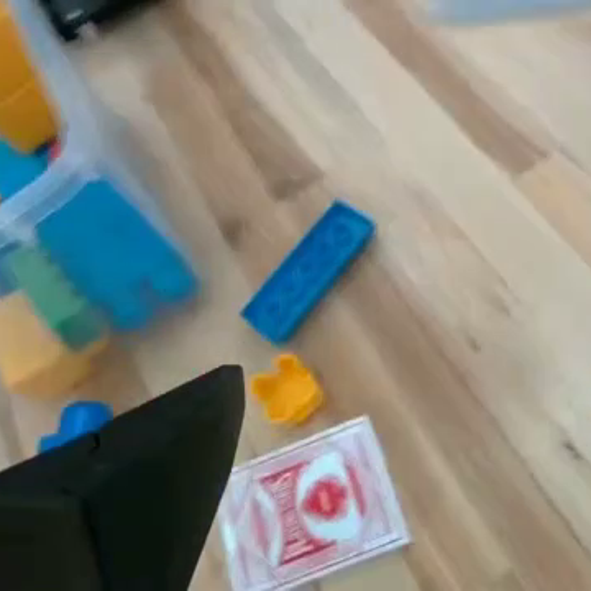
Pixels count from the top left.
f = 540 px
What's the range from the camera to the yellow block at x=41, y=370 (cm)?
31.7 centimetres
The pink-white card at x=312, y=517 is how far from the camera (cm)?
26.7 centimetres
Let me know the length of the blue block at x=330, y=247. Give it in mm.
96 millimetres
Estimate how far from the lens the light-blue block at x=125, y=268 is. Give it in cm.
32.2 centimetres
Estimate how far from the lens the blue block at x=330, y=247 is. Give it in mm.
335 millimetres
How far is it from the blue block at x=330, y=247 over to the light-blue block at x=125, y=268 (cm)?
12.5 centimetres
